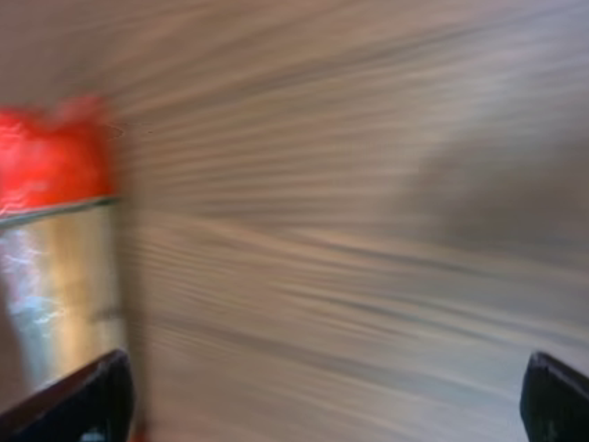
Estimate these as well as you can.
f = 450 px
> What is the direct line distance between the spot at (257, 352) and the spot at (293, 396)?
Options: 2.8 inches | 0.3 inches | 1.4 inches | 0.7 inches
1.4 inches
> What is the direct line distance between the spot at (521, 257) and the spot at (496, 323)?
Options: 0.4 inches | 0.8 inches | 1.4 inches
1.4 inches
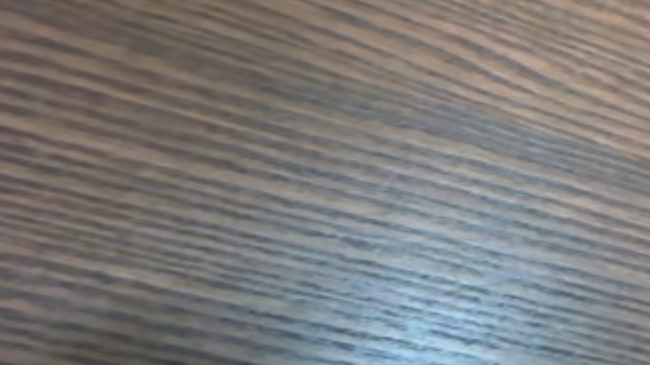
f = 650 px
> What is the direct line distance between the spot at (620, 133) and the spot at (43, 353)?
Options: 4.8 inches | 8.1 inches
4.8 inches
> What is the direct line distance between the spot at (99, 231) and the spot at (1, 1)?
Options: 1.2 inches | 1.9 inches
1.9 inches
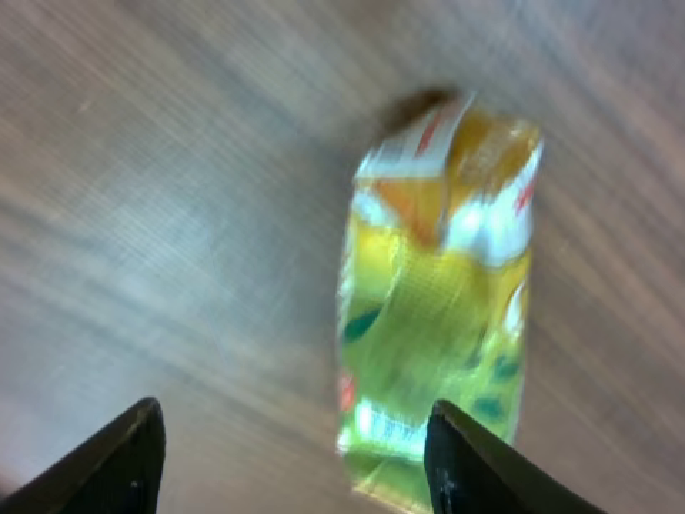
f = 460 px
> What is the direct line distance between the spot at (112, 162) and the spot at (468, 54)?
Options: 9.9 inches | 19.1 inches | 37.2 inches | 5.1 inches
5.1 inches
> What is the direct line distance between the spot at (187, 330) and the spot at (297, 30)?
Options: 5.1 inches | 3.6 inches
5.1 inches
